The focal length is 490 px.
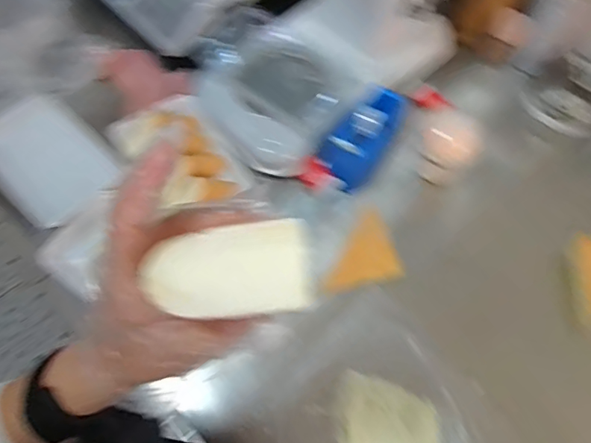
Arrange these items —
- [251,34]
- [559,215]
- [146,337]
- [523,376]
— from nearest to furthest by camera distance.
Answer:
[146,337], [523,376], [251,34], [559,215]

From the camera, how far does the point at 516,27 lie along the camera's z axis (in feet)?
2.543

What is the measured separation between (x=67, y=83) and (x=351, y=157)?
44.7cm

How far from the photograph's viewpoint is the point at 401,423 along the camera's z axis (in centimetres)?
56.4

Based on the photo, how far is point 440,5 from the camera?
71.0 cm

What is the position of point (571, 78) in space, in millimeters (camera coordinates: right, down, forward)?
(425, -220, 752)

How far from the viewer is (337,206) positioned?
0.701 m

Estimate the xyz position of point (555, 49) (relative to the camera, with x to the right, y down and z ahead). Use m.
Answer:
(0.406, -0.269, 0.765)

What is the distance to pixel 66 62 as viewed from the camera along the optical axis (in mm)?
746

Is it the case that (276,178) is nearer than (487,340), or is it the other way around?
(487,340)

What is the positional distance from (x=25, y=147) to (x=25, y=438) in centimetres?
50.5

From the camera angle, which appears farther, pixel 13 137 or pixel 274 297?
pixel 13 137

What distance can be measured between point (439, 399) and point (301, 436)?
17.2 centimetres

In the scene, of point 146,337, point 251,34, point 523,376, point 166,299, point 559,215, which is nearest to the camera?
point 166,299

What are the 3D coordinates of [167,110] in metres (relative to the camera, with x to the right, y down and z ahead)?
(-0.192, -0.168, 0.733)

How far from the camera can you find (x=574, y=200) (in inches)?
33.59

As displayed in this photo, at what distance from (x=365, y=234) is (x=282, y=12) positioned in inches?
16.58

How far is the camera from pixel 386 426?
564mm

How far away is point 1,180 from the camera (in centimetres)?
71.1

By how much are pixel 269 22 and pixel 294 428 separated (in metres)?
0.593

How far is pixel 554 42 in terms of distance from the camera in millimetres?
760

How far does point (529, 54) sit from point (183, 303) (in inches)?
30.47

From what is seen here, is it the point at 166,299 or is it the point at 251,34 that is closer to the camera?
the point at 166,299
